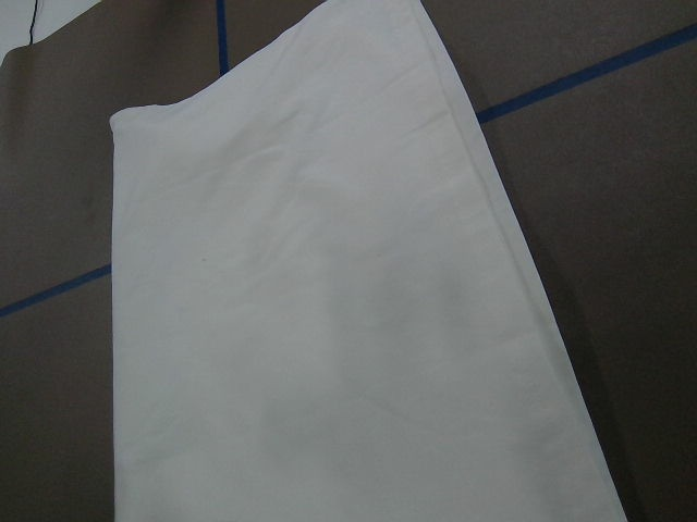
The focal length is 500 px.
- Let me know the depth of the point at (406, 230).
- Roughly 336mm from the viewpoint.
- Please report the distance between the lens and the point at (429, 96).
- 369mm or so.
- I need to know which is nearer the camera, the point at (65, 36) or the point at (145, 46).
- The closer one is the point at (145, 46).
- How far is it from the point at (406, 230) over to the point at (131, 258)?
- Roughly 255mm in a straight line.
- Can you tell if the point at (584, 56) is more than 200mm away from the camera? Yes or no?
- Yes
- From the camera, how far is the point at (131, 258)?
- Somewhere near 444mm.
